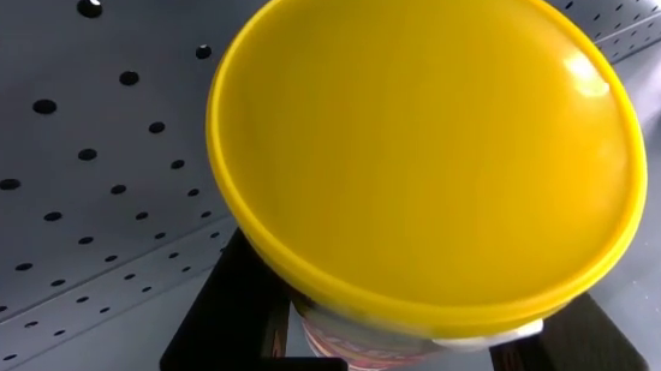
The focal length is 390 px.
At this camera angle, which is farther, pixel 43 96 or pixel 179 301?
pixel 179 301

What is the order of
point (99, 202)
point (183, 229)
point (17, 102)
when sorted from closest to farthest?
point (17, 102)
point (99, 202)
point (183, 229)

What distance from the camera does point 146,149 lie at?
0.576 ft

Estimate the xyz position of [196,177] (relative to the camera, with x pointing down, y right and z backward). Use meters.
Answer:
(-0.004, -0.068, -0.204)

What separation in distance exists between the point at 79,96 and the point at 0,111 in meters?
0.023

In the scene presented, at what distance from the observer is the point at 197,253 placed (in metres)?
0.256

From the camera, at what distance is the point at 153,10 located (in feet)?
0.438

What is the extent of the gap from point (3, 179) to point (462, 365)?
0.240 metres

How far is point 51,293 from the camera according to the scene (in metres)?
0.218

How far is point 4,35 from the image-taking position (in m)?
0.120

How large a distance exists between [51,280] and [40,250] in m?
0.028

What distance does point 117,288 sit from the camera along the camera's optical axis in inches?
9.45

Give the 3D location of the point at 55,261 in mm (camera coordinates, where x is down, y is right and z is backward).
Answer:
(37, -135, -201)

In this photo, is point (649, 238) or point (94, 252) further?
point (649, 238)

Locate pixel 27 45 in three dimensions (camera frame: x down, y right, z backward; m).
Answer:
(-0.043, -0.092, -0.125)

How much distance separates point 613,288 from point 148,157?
0.962 ft

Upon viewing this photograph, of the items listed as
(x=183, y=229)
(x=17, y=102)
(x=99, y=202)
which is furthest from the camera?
(x=183, y=229)

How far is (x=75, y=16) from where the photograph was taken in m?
0.125

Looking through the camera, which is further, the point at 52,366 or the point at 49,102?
the point at 52,366

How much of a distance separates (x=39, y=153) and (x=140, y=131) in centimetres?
3.5

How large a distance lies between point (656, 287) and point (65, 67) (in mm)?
349

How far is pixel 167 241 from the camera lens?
23.4cm

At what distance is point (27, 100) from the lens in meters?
0.137
